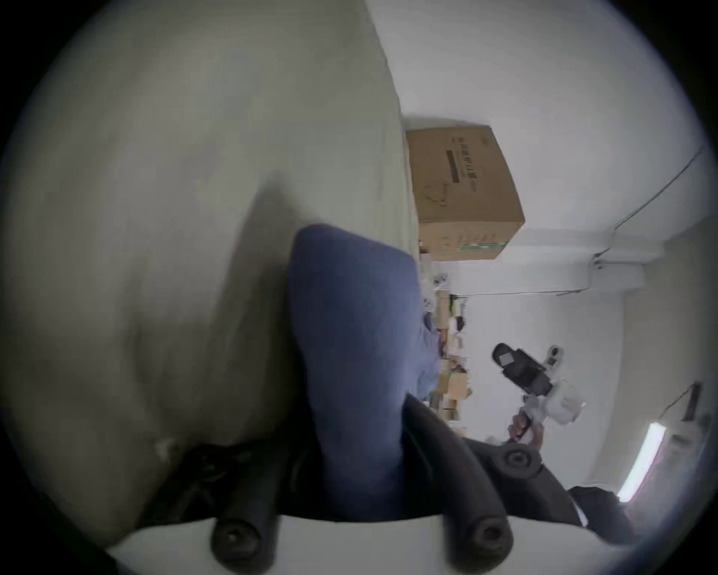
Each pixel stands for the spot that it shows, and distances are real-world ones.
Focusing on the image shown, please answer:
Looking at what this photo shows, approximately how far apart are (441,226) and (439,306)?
3.593 ft

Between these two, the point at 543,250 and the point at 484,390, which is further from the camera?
the point at 484,390

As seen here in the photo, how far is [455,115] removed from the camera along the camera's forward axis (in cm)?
77.8

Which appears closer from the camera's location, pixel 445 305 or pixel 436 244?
pixel 436 244

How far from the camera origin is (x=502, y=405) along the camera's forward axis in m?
2.503

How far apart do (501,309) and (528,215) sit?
170.8 centimetres

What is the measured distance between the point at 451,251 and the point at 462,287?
201.7 cm

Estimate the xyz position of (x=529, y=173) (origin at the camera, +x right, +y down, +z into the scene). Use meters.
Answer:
(1.214, -0.820, 1.048)

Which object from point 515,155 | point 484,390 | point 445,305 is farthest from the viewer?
point 484,390

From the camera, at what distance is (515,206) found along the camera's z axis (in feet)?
2.339

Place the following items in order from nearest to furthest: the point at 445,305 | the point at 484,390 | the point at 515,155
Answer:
the point at 515,155
the point at 445,305
the point at 484,390

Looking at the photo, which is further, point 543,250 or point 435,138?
point 543,250

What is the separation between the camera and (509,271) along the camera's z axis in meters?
2.477

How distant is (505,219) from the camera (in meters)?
0.722

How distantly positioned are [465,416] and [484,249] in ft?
9.597

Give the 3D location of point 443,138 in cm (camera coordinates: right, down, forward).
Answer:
(43.3, -77.3, 86.7)

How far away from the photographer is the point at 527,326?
2.604m

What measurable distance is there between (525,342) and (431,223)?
3.071m

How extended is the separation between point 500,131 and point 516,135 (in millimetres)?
111

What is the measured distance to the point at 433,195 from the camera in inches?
32.89

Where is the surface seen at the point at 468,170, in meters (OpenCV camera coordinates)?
(0.503, -0.547, 0.803)

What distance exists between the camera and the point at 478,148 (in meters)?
0.804

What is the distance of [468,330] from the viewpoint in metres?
2.920
